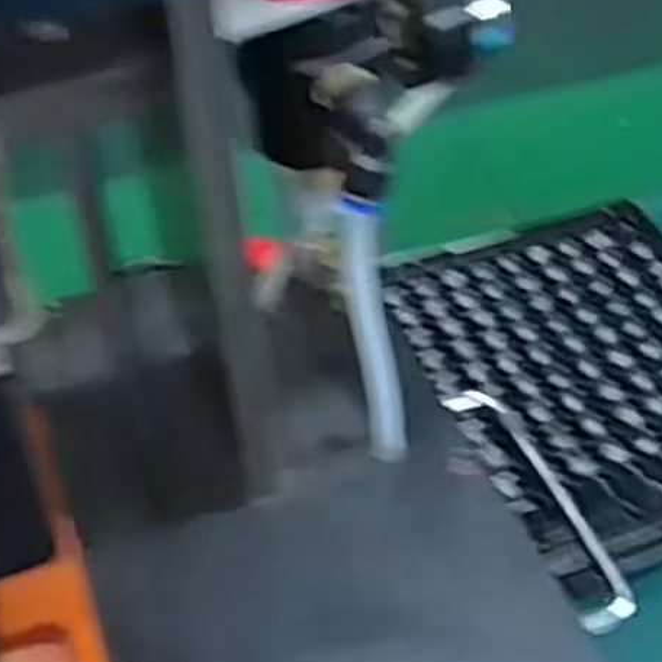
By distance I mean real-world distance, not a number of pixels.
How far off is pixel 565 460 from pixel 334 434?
0.421ft

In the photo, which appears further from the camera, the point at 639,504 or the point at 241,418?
the point at 639,504

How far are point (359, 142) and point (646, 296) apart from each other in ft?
0.87

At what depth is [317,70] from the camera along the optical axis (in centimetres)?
25.1

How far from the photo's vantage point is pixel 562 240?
50.0 centimetres

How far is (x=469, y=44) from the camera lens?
0.27 meters

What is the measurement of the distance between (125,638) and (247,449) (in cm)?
5.8

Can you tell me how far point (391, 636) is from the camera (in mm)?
282

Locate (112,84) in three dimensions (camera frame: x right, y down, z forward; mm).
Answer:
(-45, -50, 212)

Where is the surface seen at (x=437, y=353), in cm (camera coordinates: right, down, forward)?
(4.6, 0.9, 45.6)

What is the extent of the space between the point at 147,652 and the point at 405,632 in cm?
6.8

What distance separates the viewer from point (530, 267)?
0.49m

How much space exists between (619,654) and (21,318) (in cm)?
31.3

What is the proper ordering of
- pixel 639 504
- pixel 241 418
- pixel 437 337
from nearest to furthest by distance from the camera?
pixel 241 418 → pixel 639 504 → pixel 437 337

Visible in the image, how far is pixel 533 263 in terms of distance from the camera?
49.1 centimetres

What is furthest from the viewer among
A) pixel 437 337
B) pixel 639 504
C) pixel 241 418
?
pixel 437 337

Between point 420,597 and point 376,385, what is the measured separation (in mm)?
59

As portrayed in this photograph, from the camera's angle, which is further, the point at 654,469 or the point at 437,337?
the point at 437,337

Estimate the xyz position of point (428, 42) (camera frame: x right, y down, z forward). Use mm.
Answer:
(25, -74, 268)

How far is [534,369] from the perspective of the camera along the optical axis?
44.7 centimetres

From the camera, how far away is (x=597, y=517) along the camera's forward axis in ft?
1.32

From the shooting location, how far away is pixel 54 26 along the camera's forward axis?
22.4cm
